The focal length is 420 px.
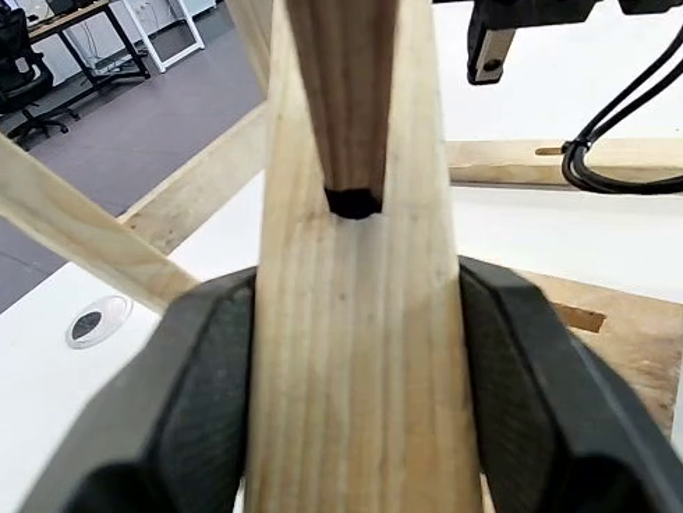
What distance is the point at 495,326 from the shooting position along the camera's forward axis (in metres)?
0.071

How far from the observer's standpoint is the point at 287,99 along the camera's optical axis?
10.1 centimetres

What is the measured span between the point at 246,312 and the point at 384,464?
0.037 meters

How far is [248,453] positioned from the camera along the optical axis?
0.245 feet

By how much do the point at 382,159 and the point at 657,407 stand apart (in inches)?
6.66

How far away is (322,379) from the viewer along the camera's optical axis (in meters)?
0.077

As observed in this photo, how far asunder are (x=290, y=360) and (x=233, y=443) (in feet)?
0.056

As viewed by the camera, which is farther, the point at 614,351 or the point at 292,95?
the point at 614,351

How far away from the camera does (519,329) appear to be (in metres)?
0.066

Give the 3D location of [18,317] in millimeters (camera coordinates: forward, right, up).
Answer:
(392, -307, -58)

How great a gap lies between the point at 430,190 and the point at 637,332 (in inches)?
6.09

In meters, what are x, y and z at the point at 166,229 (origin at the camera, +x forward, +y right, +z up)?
(0.448, -0.189, 0.029)

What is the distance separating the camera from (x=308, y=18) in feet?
0.152

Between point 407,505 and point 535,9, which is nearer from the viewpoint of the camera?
point 407,505

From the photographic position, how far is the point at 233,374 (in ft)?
0.240

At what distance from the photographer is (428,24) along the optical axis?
0.108m

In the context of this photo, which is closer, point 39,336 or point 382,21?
point 382,21

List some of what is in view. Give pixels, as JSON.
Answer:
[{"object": "loose bar", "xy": [619, 159]}]
